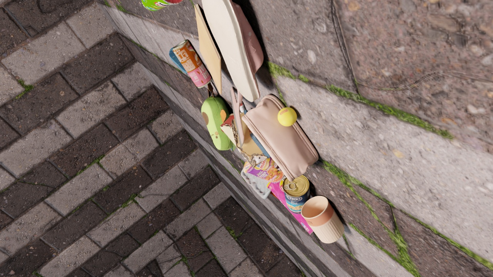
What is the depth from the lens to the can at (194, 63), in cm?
111.7
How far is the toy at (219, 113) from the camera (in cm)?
122.6
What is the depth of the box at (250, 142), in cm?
95.4
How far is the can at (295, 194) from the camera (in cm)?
102.9
